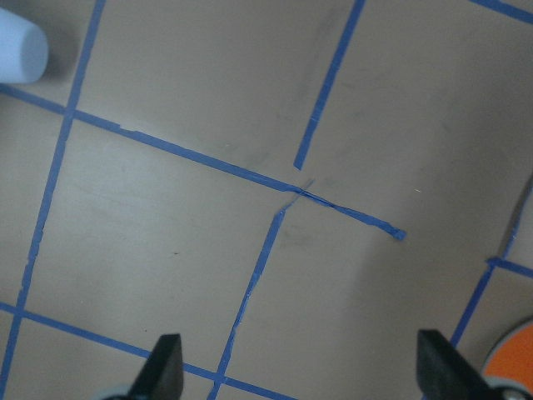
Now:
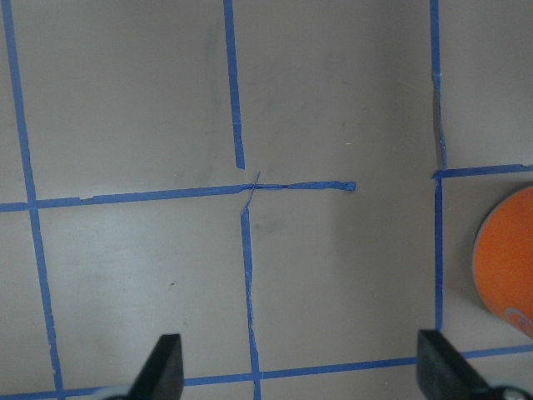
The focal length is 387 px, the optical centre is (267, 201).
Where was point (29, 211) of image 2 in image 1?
[64, 117]
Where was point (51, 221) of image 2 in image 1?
[81, 137]
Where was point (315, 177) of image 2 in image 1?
[368, 209]
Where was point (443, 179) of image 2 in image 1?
[496, 268]
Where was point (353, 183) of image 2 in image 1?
[403, 232]
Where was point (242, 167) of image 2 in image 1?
[299, 167]
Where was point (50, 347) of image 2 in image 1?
[27, 261]
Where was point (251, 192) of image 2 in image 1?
[297, 196]
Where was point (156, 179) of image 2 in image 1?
[206, 141]
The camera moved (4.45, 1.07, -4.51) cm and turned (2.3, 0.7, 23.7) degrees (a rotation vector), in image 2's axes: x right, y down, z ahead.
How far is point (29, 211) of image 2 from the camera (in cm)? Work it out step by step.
Match in image 1: (64, 117)
Lens distortion: small
Without the rotation = (64, 117) rotated by (-2.3, -0.7, -23.7) degrees = (45, 222)
Disparity in x = 45 - 29 = 16 px
Pixels from centre = 45 - 267 = -222 px
Depth = (focal length * move right - pixels from centre * move ahead) / disparity = (387 * 4.45 - (-222) * (-4.51)) / 16 = (1722.15 - 1001.22) / 16 = 720.93 / 16 = 45.1 cm
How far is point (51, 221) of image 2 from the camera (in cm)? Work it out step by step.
Match in image 1: (81, 137)
Lens distortion: small
Without the rotation = (81, 137) rotated by (-2.3, -0.7, -23.7) degrees = (69, 233)
Disparity in x = 69 - 51 = 18 px
Pixels from centre = 69 - 267 = -198 px
Depth = (focal length * move right - pixels from centre * move ahead) / disparity = (387 * 4.45 - (-198) * (-4.51)) / 18 = (1722.15 - 892.98) / 18 = 829.17 / 18 = 46.1 cm
